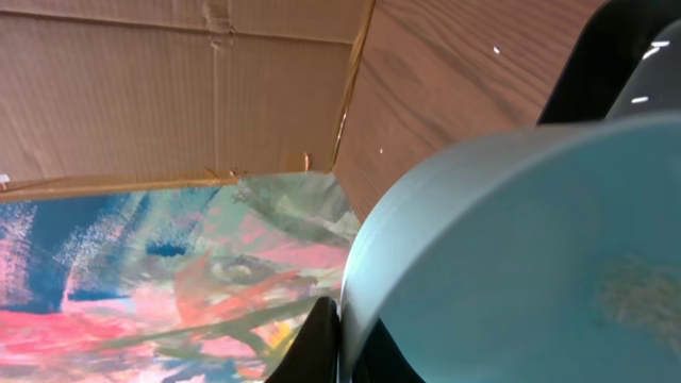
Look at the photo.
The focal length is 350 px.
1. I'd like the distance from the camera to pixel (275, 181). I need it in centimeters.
57.2 cm
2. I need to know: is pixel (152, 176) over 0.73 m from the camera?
no
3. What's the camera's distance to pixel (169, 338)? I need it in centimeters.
78.7 cm
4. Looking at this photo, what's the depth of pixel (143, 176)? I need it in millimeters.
468 mm
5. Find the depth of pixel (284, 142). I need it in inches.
20.2 in
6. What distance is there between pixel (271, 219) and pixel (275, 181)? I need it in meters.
0.094 m
